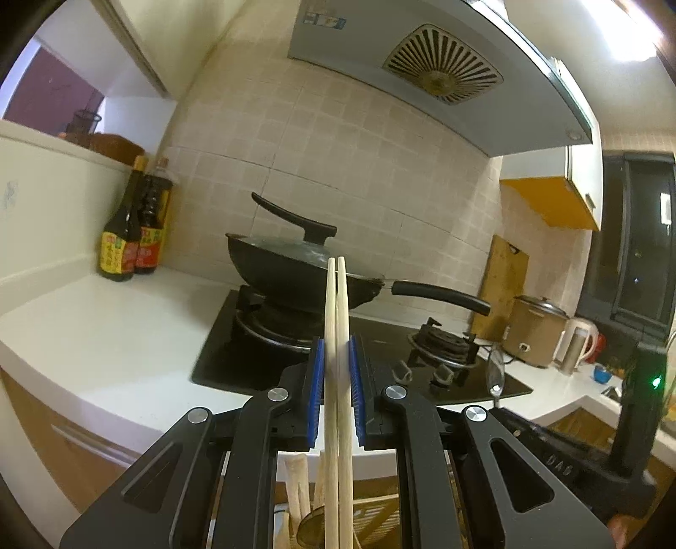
Q1. whats closer to the camera the spot at (393,419) or the spot at (473,234)
Format: JSON
A1. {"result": "spot at (393,419)"}

Q2. depth from camera for the spot at (516,347)
Measure in m. Format: JSON
A2. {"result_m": 0.797}

Q3. I'd like to know how much farther the spot at (406,88) is than the spot at (454,407) from where the camera is. Measure in m. Format: JSON
A3. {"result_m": 0.316}

Q4. Camera distance of the spot at (181,274) in m? Format: JSON
A4. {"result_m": 0.648}

Q5. How far does the spot at (463,285) lie from the point of view of this shot in m? Format: JSON
A5. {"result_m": 0.978}

Q6. Estimate how far the spot at (406,88) lies from the spot at (516,347) in the physical scene. Measure in m. Format: JSON
A6. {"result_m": 1.013}

Q7. Give an estimate of the distance between the spot at (393,419) and the spot at (473,234). Measure in m. Format: JSON
A7. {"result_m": 1.049}

Q8. how far between the spot at (181,274) and the spot at (463,285)
Measure in m. Format: JSON
A8. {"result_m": 1.020}

